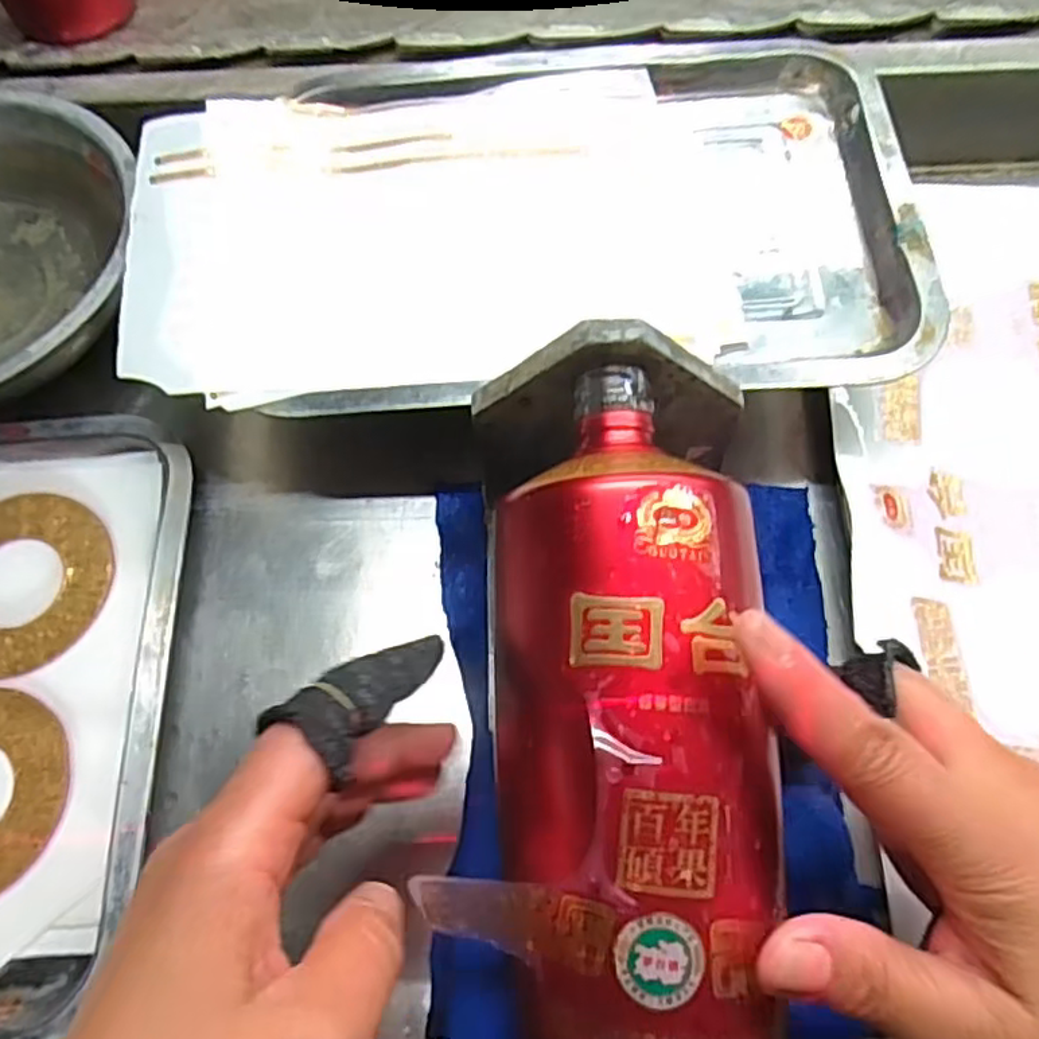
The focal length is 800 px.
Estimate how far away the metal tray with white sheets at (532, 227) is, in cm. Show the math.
Edge pixels: (126, 253), (918, 206)
Actual size ≈ 37.0 cm
Size in pixels = sqrt((918 - 126)^2 + (253 - 206)^2) = 793 px
Depth = focal length * actual size / size in pixels = 800 * 37.0 / 793 = 37.3 cm
